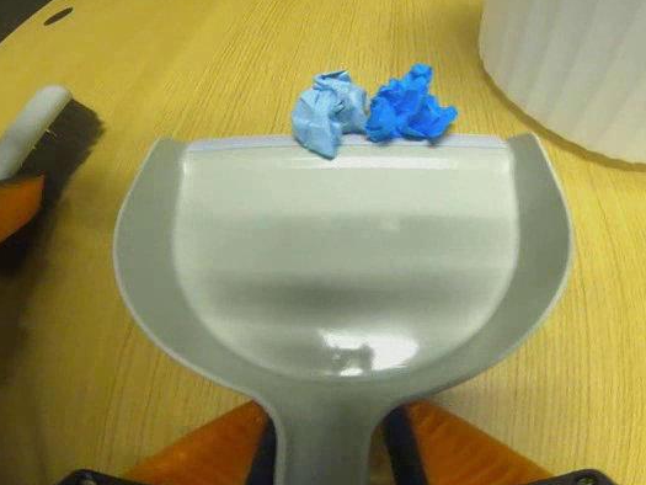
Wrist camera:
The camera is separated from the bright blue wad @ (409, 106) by 6.5 in.
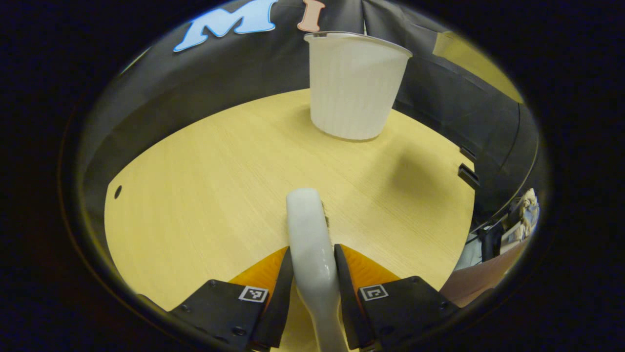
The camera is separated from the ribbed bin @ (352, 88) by 7.5 in.
